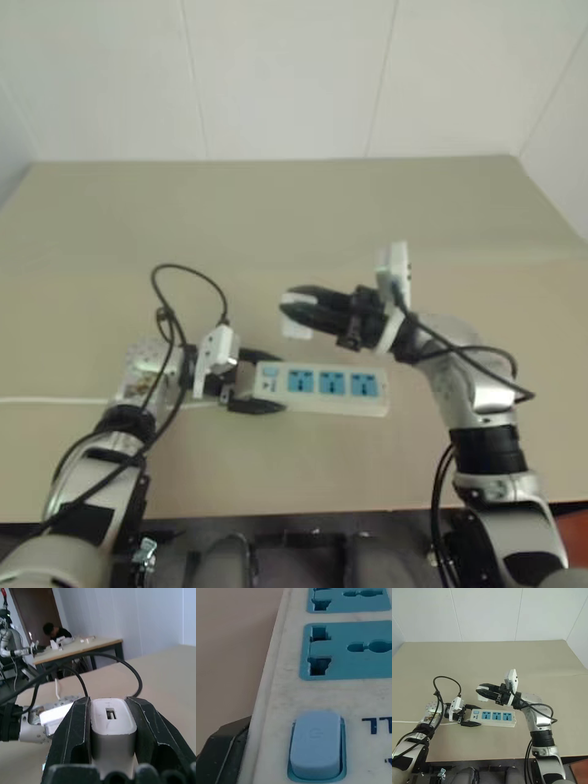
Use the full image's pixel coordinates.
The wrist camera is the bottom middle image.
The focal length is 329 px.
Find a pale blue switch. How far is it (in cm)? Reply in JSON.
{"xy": [316, 744], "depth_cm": 7.1}
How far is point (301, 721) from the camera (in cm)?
7.6
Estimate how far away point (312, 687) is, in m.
0.09
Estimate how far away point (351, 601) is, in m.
0.13
